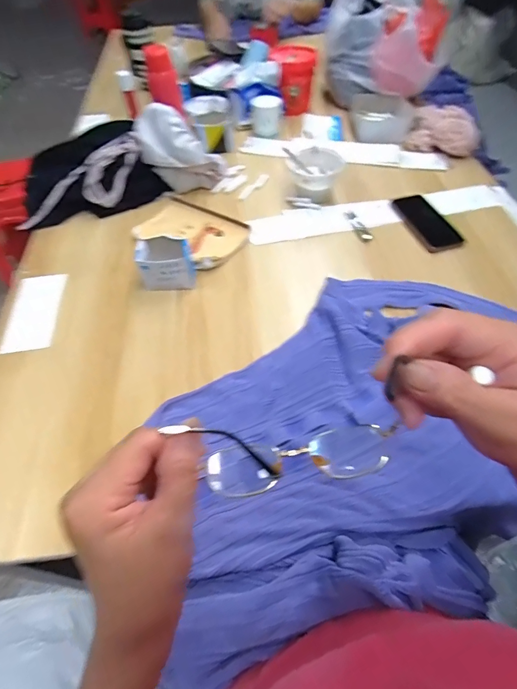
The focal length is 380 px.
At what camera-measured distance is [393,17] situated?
1.00 m

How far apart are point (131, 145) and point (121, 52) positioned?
794 mm

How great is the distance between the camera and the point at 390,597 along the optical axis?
37.8 centimetres

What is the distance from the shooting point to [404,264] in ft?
2.28

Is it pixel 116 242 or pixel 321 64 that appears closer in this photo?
pixel 116 242

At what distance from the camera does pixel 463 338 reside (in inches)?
6.95

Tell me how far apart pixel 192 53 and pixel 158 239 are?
46.49 inches

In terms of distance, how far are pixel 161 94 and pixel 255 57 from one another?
37.9 cm

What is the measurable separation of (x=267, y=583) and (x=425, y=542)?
203 mm

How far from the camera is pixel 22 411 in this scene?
1.775 feet

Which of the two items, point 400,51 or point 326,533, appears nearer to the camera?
point 326,533

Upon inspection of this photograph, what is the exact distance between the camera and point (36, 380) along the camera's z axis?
0.56 meters

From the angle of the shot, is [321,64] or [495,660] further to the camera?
[321,64]

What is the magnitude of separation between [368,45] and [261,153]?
0.43 meters

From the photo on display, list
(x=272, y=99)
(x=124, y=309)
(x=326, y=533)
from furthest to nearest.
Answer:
(x=272, y=99) > (x=124, y=309) > (x=326, y=533)

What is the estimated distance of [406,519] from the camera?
44.8 cm

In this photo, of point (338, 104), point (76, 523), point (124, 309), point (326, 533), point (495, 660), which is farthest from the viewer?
point (338, 104)

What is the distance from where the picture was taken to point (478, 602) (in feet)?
1.45

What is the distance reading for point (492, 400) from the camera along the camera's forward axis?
179mm

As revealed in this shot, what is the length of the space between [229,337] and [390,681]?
1.523 feet

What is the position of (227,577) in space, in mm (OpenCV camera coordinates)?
(-35, 265, 432)

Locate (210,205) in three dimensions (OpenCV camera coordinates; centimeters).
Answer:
(-10.7, -30.8, 84.0)

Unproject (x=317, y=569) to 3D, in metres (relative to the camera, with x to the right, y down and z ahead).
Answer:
(0.060, 0.231, 0.390)
